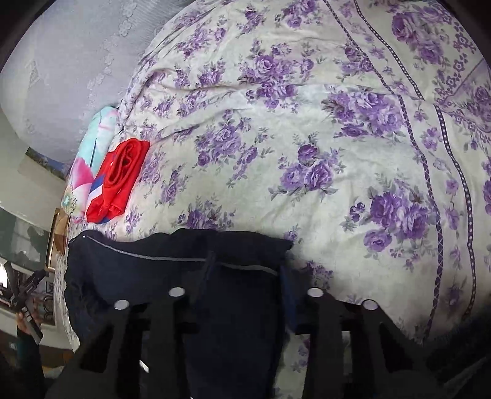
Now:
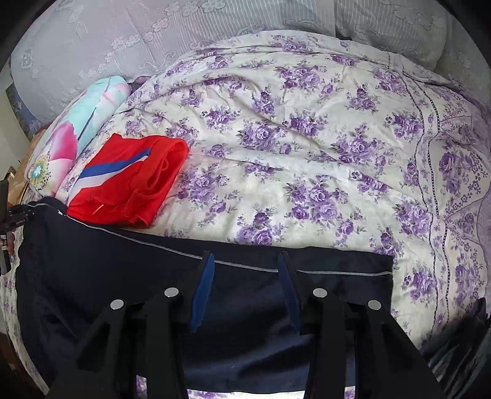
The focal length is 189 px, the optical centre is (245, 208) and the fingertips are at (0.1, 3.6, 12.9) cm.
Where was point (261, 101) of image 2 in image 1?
[179, 78]
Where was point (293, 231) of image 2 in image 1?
[195, 179]
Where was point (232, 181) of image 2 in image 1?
[167, 153]
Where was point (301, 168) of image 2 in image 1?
[202, 117]
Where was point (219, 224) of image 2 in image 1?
[153, 192]
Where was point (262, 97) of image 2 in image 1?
[178, 75]
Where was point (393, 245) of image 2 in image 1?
[321, 158]
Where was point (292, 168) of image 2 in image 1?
[198, 120]
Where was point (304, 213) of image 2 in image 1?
[207, 157]
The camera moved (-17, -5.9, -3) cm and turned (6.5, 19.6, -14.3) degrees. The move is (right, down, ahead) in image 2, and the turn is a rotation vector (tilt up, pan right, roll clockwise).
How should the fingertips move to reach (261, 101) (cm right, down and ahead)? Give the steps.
Same point in image 1: (179, 78)
Lens distortion: too large to triangulate
Estimated depth ≈ 27.0 cm
Right of the camera ≈ 2.5 cm
Down from the camera ≈ -17.3 cm
Offset = (right, down, depth) - fingertips = (2.5, -17.3, 27.0) - (0.1, 3.6, 12.9) = (2.4, -20.9, 14.1) cm
Between the fingers? no
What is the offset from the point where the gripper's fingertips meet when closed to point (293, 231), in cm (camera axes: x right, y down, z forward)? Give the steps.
Same point in image 1: (195, 179)
Lens distortion: small
With the camera's turn undone = (195, 179) rotated by (-6.5, -19.6, 14.3) degrees = (126, 176)
Disparity in x = 126 - 293 = -167 px
Pixels from centre = 126 - 245 = -119 px
Depth = (focal length × move right - pixels from centre × move ahead) / disparity = (189 × (-17) - (-119) × (-3)) / (-167) = (-3213 - 357) / (-167) = -3570 / (-167) = 21.4 cm
Right of the camera ≈ 5.5 cm
Down from the camera ≈ 2.8 cm
Offset = (right, down, depth) - fingertips = (5.5, 2.8, 21.4) - (0.1, 3.6, 12.9) = (5.4, -0.8, 8.5) cm
Between the fingers? no
